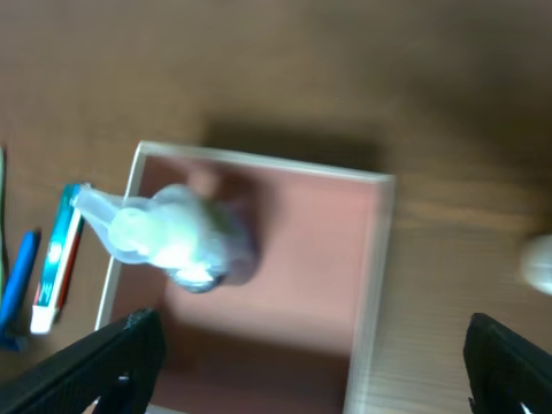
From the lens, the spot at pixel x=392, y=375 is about 12.7 inches away.
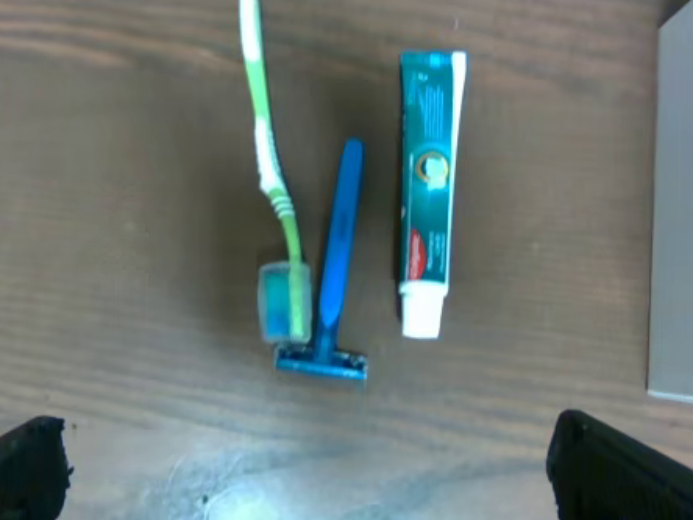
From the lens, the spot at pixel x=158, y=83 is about 9.9 inches away.
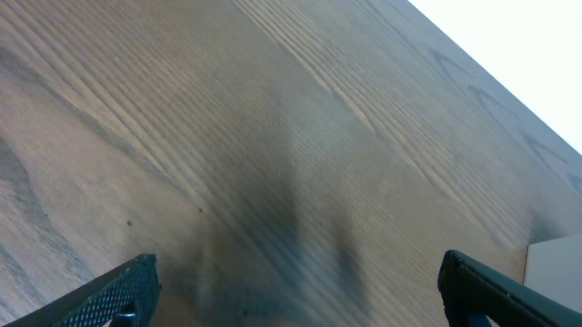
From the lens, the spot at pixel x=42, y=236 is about 6.0 inches away.
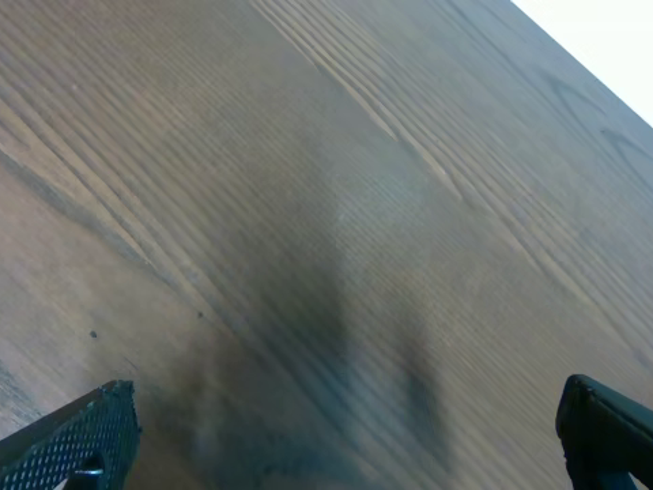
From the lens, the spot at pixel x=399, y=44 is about 14.4 inches away.
